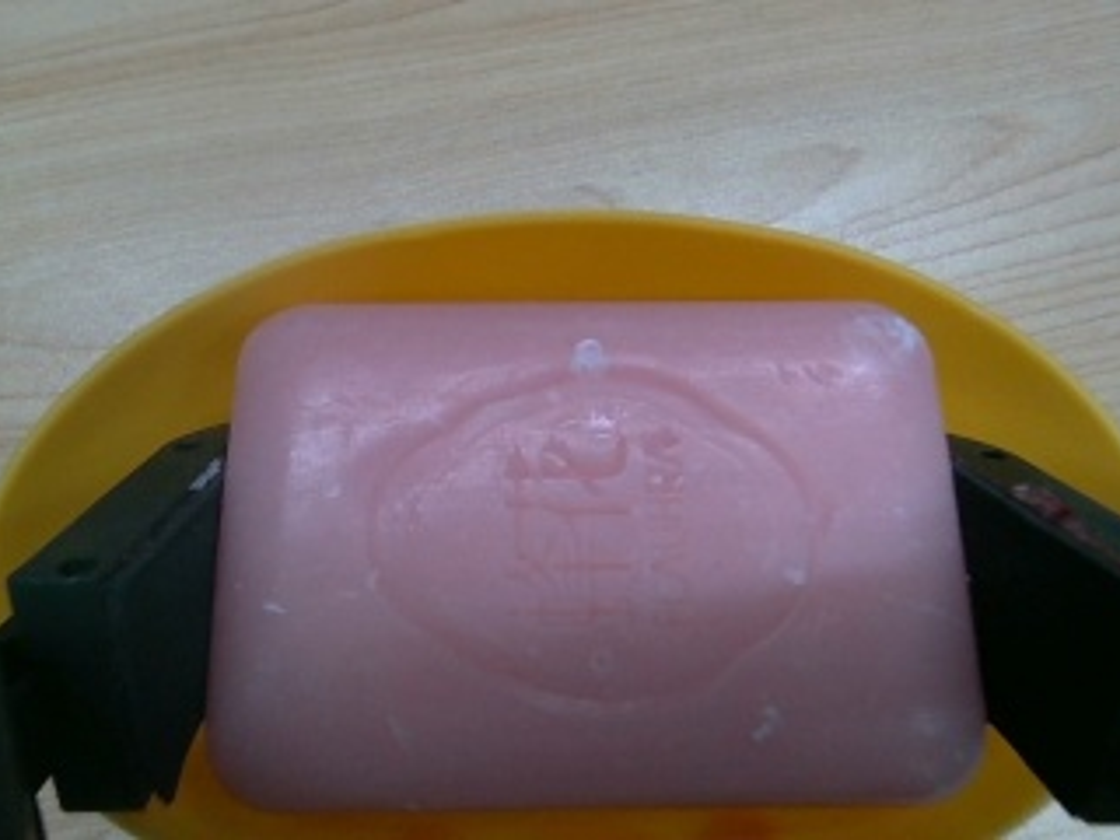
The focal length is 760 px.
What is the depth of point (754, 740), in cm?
7.0
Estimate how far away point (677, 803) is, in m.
0.071
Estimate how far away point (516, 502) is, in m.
0.072
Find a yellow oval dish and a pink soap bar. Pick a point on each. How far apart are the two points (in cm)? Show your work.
Yellow oval dish: pixel (152, 393), depth ≈ 7.7 cm
Pink soap bar: pixel (589, 568), depth ≈ 7.1 cm
Gap in the image plane ≈ 4.7 cm
Depth gap = 7.7 - 7.1 = 0.6 cm
Total distance = sqrt(gap in the image plane^2 + depth gap^2) = sqrt(4.7^2 + 0.6^2) = 4.7 cm
